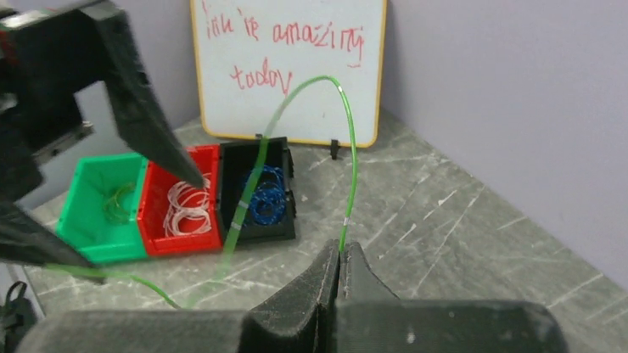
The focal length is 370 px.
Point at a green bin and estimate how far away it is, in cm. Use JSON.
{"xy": [98, 229], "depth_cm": 64.4}
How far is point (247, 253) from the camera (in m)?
0.629
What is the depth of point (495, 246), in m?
0.636
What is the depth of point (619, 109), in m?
0.446
